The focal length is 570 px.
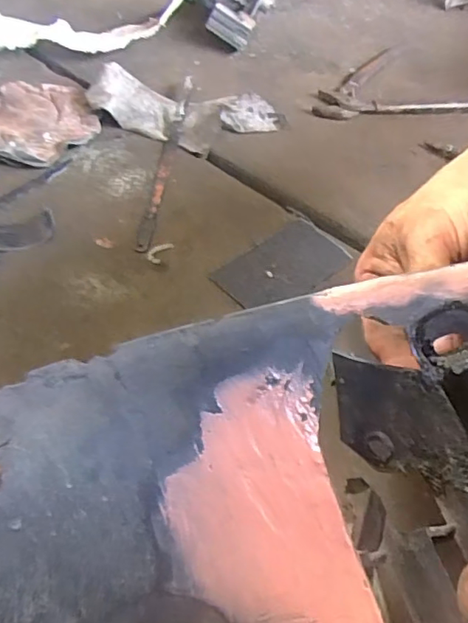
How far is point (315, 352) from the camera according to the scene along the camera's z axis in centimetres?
22.4

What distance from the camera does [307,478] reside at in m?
0.23

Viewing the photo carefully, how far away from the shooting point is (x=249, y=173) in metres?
0.59

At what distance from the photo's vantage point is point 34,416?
0.23 m

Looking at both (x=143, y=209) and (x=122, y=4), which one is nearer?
(x=143, y=209)

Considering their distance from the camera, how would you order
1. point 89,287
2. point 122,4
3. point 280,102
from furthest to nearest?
point 122,4 > point 280,102 > point 89,287

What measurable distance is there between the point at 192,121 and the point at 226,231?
185mm

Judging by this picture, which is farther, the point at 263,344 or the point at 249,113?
the point at 249,113

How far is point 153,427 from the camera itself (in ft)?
0.78

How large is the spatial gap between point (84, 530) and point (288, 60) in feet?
2.28

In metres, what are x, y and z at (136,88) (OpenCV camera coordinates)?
(-0.107, -0.246, 0.634)

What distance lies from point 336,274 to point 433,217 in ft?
0.79

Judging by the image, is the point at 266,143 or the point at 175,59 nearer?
the point at 266,143

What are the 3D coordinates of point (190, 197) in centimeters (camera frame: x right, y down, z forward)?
(-4.2, -11.1, 55.7)

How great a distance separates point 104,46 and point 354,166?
38.9 centimetres

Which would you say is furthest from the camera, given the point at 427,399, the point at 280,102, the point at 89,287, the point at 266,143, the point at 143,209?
the point at 280,102

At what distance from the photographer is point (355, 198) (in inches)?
22.67

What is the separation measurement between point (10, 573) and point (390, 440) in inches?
6.80

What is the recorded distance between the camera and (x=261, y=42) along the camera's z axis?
0.80 metres

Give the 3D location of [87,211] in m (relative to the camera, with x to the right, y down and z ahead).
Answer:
(-0.135, -0.093, 0.535)

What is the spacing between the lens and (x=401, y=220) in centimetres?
26.2

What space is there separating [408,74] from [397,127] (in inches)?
5.27

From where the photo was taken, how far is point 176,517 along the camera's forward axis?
0.24 metres
